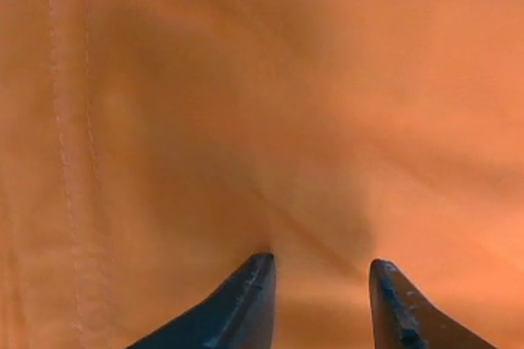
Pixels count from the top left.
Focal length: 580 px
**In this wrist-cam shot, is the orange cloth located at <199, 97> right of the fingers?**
No

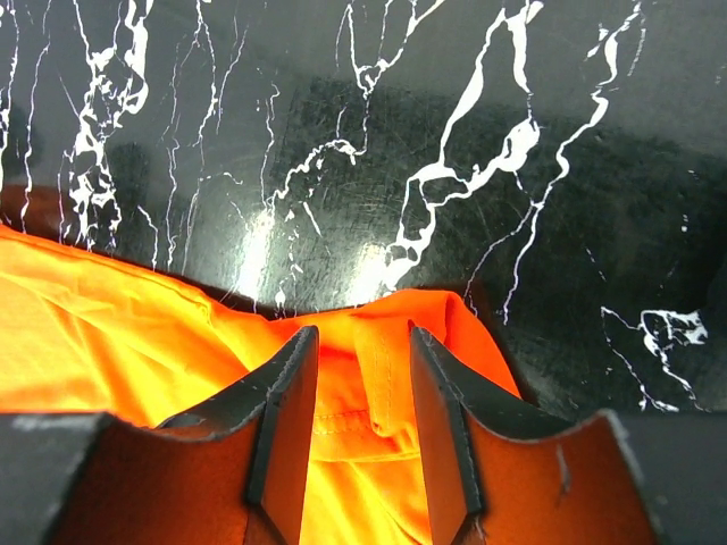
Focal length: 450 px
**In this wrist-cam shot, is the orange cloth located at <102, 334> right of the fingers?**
No

